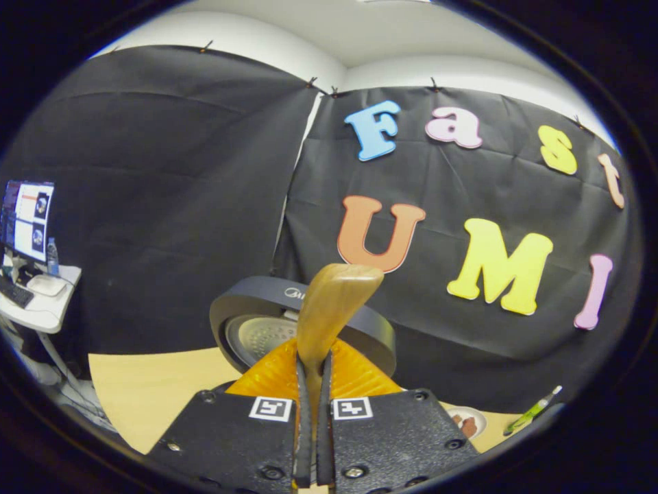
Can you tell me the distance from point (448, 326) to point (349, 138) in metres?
0.960

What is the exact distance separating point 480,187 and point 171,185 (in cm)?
141.2

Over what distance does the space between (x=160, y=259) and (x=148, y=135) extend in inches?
30.93

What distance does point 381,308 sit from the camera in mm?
745

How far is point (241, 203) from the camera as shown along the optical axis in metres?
0.936

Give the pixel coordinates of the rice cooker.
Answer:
(281,323)

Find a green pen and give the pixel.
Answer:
[531, 411]

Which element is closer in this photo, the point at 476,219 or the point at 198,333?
the point at 476,219

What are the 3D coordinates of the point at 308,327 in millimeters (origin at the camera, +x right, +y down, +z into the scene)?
(-10, 46, 103)

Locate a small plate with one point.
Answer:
(466,420)

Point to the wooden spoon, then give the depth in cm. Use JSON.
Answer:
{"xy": [332, 309], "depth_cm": 9.9}

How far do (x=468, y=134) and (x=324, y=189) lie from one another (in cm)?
69.9

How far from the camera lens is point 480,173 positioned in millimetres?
623

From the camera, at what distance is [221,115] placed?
2.824 feet

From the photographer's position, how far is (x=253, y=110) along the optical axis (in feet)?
2.903

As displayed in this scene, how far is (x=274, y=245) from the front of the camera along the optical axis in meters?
0.947

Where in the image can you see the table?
[144, 392]

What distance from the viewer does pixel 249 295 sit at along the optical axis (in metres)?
0.193

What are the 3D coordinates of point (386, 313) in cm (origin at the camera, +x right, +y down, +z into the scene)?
(20.9, 26.9, 73.1)

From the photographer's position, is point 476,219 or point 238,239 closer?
point 476,219

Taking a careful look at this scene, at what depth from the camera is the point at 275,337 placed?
0.773ft

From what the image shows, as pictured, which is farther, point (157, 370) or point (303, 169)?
point (303, 169)
